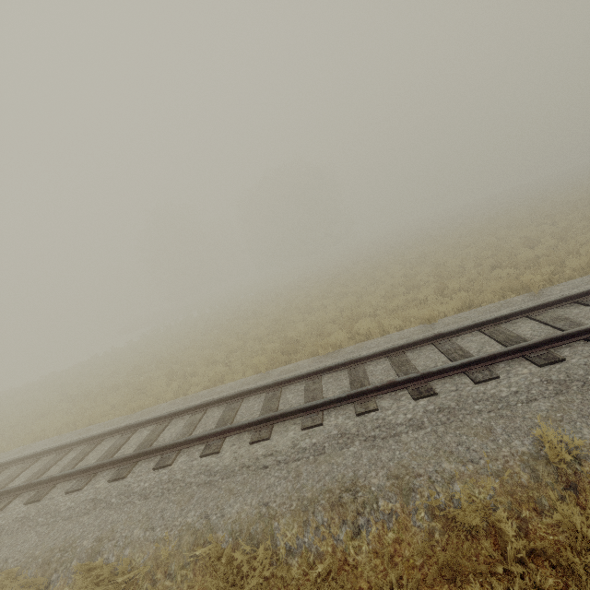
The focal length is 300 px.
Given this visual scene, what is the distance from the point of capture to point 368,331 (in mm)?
10305

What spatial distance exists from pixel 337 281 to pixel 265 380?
14.1 m

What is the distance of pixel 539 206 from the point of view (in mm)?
22938

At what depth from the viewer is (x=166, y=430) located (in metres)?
7.66

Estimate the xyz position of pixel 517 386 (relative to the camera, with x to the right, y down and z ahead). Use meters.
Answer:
(3.65, 1.50, 4.84)

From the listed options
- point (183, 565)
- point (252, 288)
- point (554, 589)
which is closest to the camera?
point (554, 589)

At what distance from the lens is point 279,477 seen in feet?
16.1

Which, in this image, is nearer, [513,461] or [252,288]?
[513,461]

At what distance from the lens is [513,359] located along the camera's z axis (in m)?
5.50

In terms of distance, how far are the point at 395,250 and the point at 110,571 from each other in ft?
88.9

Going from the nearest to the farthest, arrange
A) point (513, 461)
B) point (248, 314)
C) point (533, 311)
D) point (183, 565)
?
point (513, 461) → point (183, 565) → point (533, 311) → point (248, 314)

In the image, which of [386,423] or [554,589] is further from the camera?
[386,423]

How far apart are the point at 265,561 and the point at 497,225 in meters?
25.4

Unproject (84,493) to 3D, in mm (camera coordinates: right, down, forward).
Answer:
(-4388, 4138, 6145)

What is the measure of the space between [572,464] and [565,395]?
1266mm

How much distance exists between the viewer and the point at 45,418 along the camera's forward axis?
13.4 meters

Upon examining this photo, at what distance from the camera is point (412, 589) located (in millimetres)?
3170

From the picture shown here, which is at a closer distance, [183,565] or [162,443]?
[183,565]

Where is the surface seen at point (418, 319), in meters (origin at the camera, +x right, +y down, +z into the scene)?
(4.12, 0.82, 9.88)

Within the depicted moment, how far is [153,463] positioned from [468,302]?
34.0 ft

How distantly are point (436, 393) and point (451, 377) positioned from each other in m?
0.61

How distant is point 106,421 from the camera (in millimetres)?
10211
